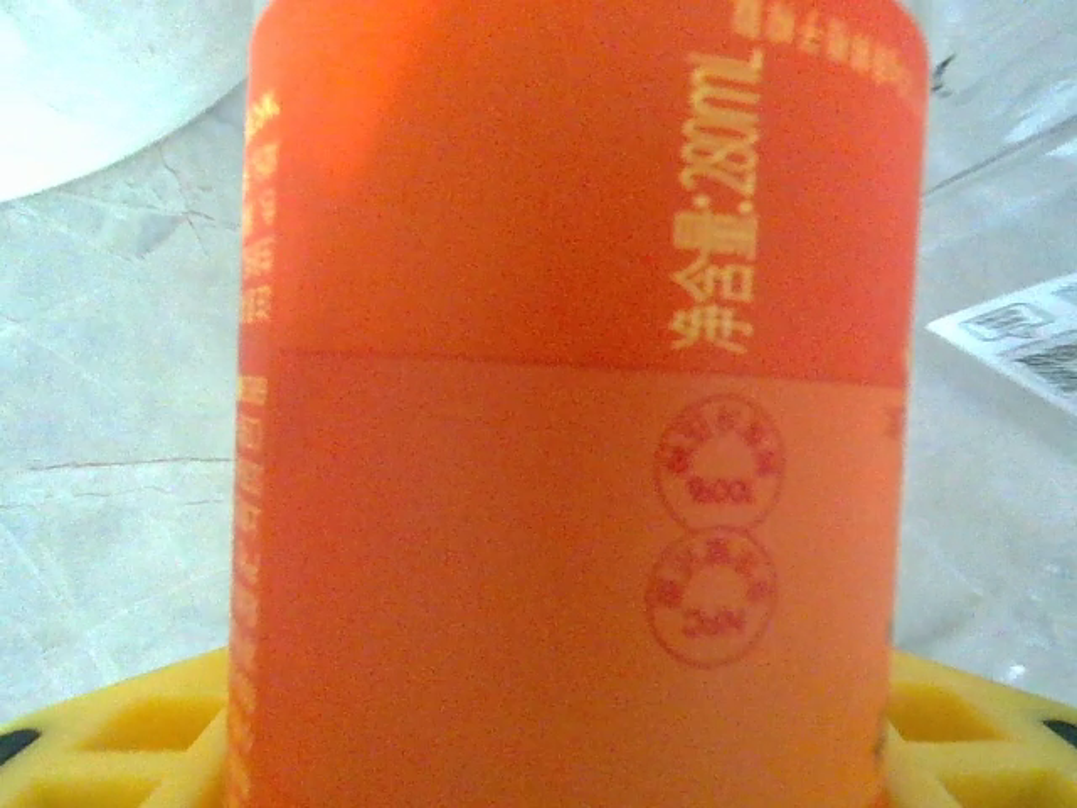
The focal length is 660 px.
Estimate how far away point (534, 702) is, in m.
0.045
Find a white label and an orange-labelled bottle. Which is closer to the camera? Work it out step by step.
White label: pixel (1022, 332), depth ≈ 12.8 cm
Orange-labelled bottle: pixel (578, 253), depth ≈ 4.5 cm
Depths: 4.5 < 12.8
Closer to the camera: orange-labelled bottle
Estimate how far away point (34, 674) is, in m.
0.125
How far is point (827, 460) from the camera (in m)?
0.049
